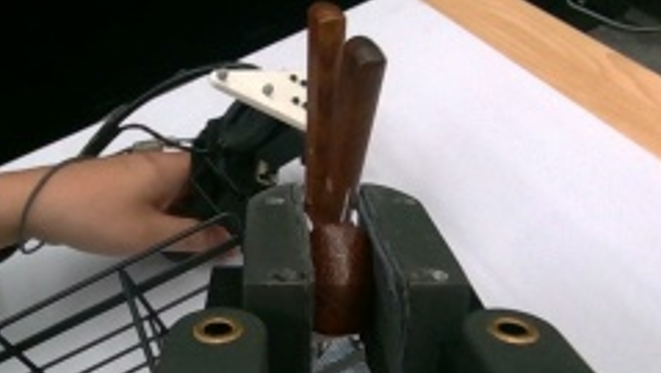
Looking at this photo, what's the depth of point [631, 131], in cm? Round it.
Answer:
Its depth is about 48 cm.
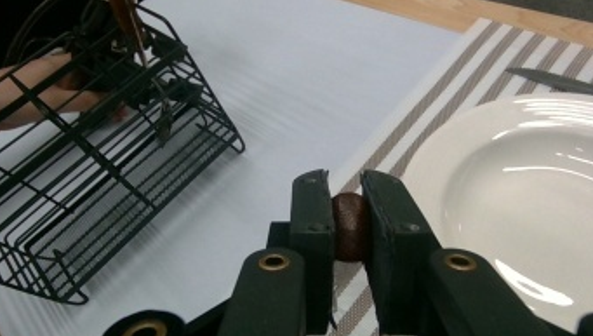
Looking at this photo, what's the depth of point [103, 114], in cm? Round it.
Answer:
Its depth is about 25 cm.
